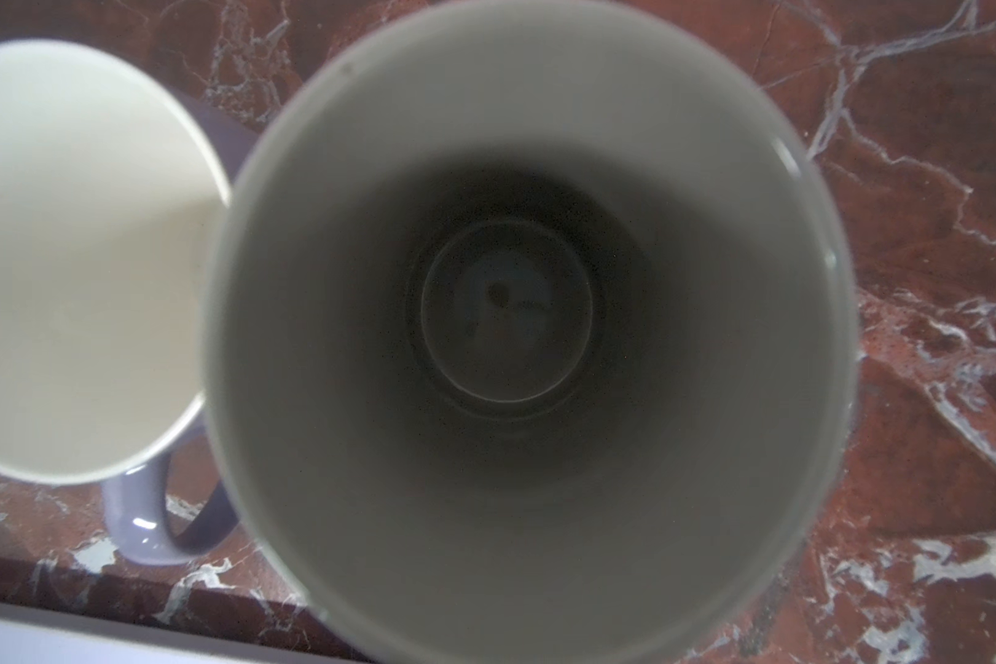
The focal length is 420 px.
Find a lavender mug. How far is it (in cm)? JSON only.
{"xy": [83, 181], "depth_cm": 11.2}
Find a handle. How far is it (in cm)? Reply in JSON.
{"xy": [136, 490], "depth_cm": 10.2}
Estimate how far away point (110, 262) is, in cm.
12.9
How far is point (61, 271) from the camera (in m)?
0.12
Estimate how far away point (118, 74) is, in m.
0.09
